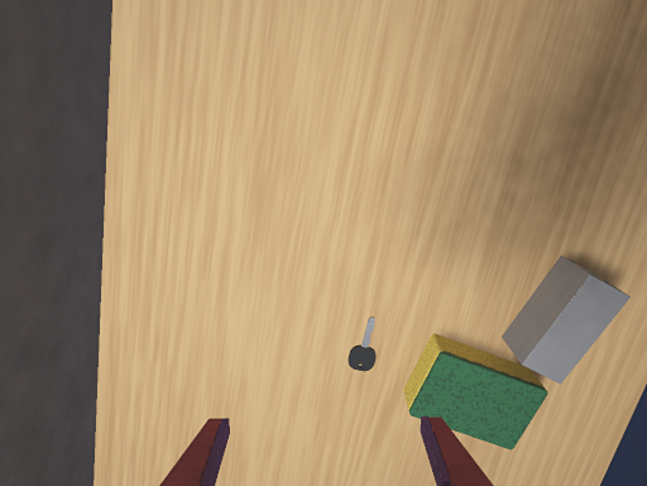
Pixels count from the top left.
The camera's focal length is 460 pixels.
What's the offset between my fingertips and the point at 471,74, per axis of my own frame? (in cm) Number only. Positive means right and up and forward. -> +11.8, +11.5, +27.1
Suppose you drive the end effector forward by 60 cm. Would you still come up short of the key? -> No
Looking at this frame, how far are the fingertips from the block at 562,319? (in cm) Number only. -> 30.8
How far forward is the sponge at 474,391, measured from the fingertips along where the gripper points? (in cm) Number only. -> 23.8
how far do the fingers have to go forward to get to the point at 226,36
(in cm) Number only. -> 27.3
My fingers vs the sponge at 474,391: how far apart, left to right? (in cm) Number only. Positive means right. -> +13.3
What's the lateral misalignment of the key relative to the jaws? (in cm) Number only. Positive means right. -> +3.8
